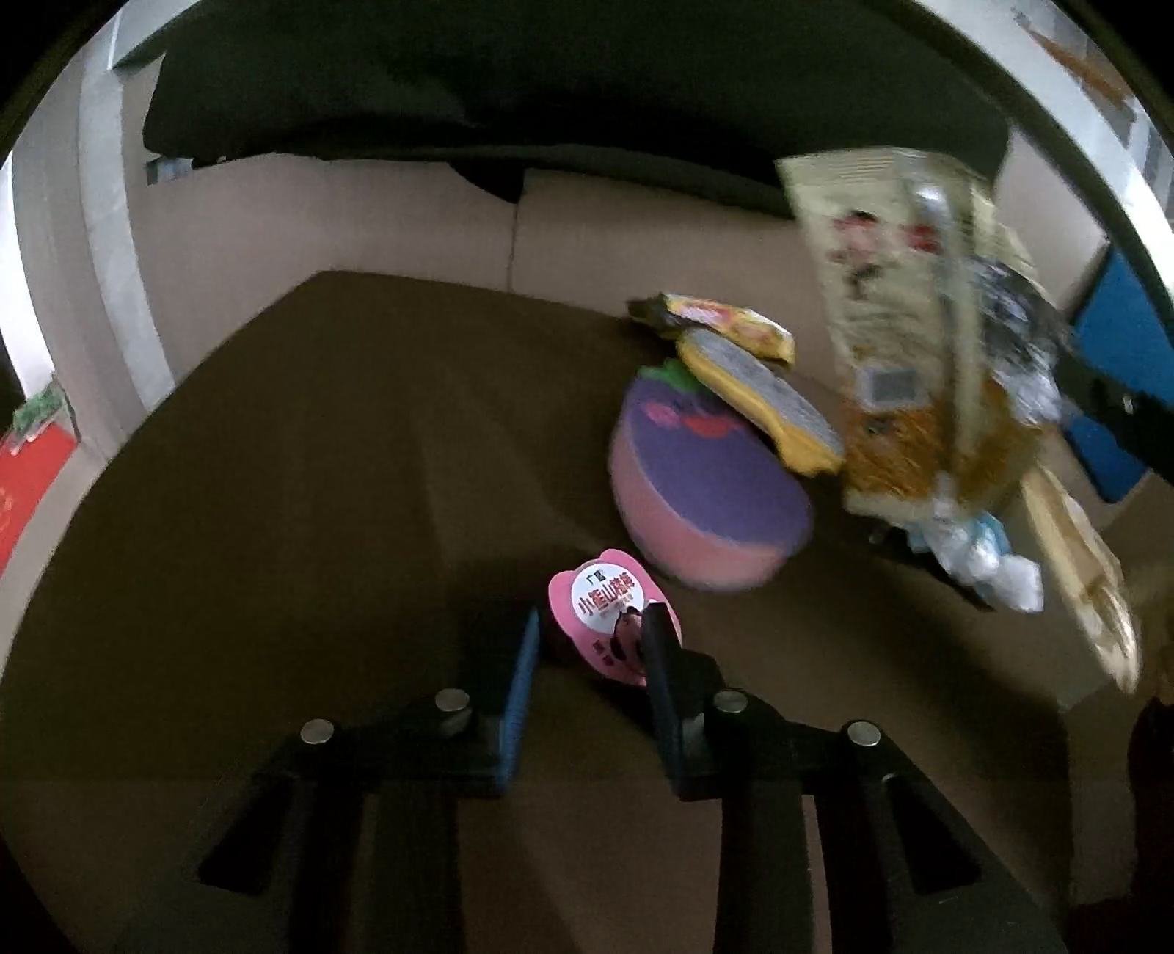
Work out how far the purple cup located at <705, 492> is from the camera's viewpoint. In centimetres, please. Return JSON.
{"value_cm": 14.7}
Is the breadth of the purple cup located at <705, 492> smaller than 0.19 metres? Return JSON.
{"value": true}
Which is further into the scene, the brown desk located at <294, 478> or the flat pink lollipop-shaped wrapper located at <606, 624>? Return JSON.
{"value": "brown desk"}
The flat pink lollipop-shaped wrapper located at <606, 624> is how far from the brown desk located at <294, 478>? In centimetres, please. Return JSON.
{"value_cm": 13.2}
